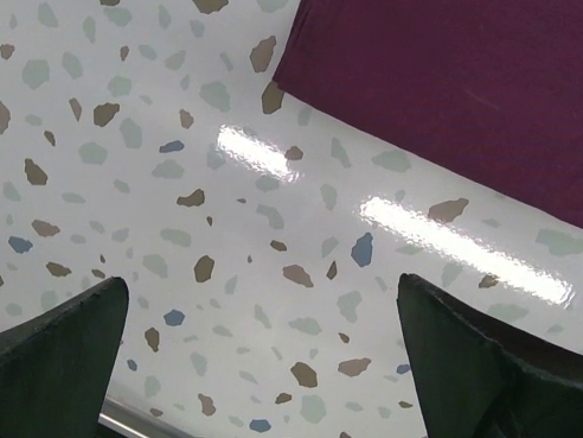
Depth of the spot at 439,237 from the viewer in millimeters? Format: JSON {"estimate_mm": 262}
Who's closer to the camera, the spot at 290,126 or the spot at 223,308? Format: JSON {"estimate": "spot at 290,126"}
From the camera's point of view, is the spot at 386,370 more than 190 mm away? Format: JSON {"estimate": true}
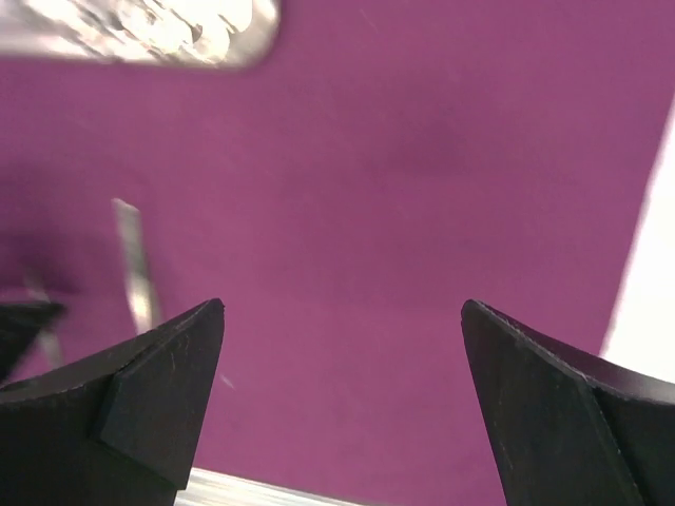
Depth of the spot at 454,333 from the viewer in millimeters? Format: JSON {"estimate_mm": 288}
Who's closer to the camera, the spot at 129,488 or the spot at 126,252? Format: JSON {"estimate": "spot at 129,488"}
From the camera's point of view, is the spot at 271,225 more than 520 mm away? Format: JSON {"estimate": false}
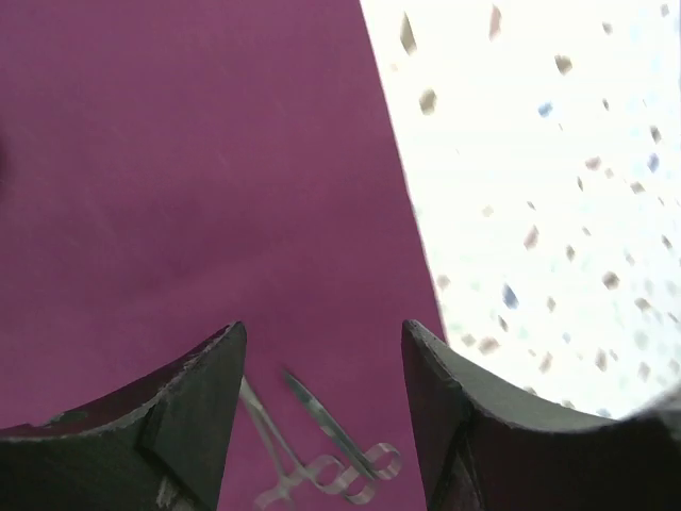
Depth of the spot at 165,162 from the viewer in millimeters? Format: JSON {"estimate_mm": 232}
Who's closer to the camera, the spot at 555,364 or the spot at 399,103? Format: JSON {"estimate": "spot at 399,103"}
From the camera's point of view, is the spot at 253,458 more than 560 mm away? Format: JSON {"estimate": false}
